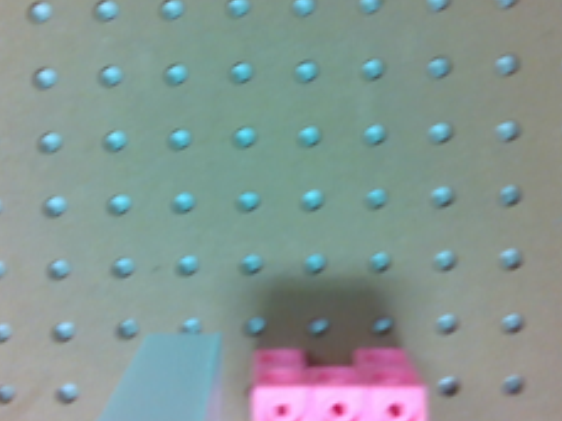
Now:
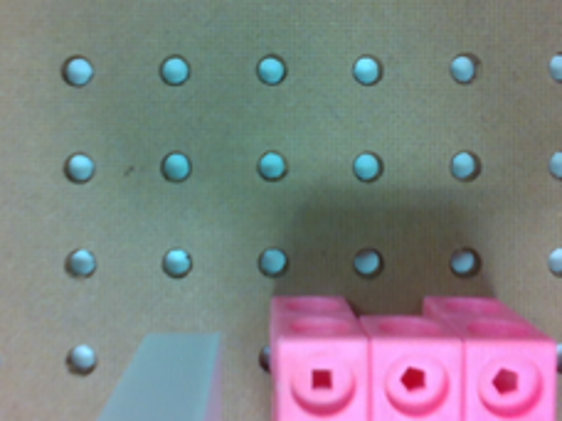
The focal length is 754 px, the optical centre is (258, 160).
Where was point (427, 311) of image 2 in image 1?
[355, 360]
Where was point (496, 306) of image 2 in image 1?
[401, 355]
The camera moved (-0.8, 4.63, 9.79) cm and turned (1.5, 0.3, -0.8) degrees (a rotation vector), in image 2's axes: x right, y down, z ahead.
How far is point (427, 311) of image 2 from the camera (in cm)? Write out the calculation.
In image 1: (355, 360)
Lens distortion: small
Without the rotation = (355, 360) rotated by (-1.5, -0.3, 0.8) degrees = (349, 382)
Parallax in x = 349 - 427 = -78 px
Pixels from centre = 349 - 258 = 91 px
Depth = (focal length * move right - pixels from centre * move ahead) / parallax = (754 * (-0.8) - 91 * 9.79) / (-78) = (-603.2 - 890.89) / (-78) = -1494.09 / (-78) = 19.2 cm
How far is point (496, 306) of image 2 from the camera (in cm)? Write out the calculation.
In image 1: (401, 355)
Lens distortion: small
Without the rotation = (401, 355) rotated by (-1.5, -0.3, 0.8) degrees = (395, 378)
Parallax in x = 395 - 496 = -101 px
Pixels from centre = 395 - 258 = 137 px
Depth = (focal length * move right - pixels from centre * move ahead) / parallax = (754 * (-0.8) - 137 * 9.79) / (-101) = (-603.2 - 1341.23) / (-101) = -1944.43 / (-101) = 19.3 cm
